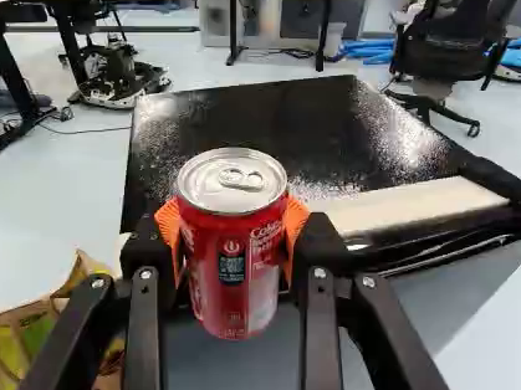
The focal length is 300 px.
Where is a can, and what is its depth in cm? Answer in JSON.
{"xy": [231, 189], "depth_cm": 14.8}
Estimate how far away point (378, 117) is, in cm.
49.8
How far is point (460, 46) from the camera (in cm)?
162.7
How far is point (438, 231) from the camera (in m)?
0.310
